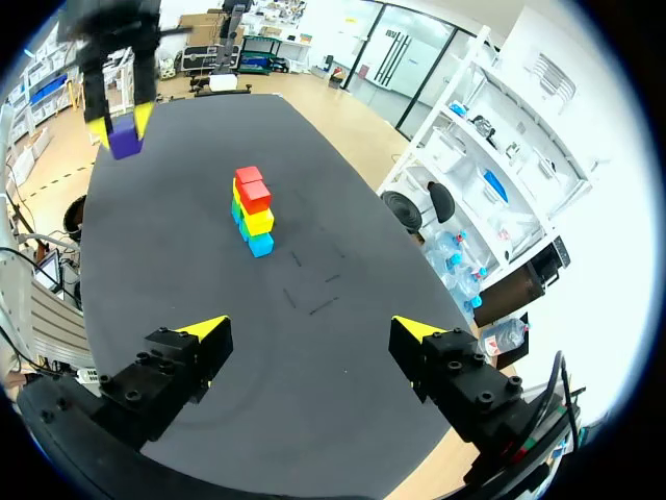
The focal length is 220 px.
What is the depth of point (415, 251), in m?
0.489
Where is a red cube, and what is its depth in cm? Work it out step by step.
Position in the image: (255, 195)
Edges: (250, 182), (260, 211)
Span in pixels = √((260 − 250)² + (211 − 182)²) = 31 px
Actual span ≈ 4.0 cm
Distance = focal length × actual span ÷ span in pixels = 220 × 4.0 ÷ 31 = 28.4 cm
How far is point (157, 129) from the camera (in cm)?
43.0
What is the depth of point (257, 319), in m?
0.292
